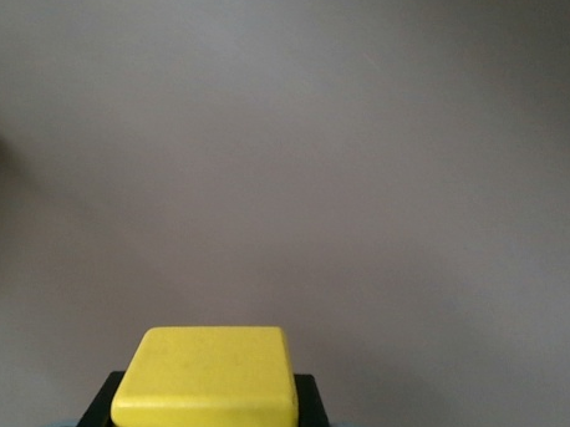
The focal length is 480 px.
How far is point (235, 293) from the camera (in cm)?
38.4
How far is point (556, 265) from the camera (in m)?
0.341
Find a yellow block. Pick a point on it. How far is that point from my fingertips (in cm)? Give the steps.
Where the fingertips would meet: at (215, 400), depth ≈ 16.4 cm
Yellow block: at (203, 406), depth ≈ 12.4 cm
Forward = object depth − fingertip depth = 12.4 − 16.4 = -4.0 cm
Right of the fingertips ≈ 0.0 cm
Down from the fingertips ≈ -1.3 cm
Distance = √(forward² + right² + down²) = √((-4.0)² + 0.0² + (-1.3)²) = 4.2 cm
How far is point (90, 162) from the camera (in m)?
0.391
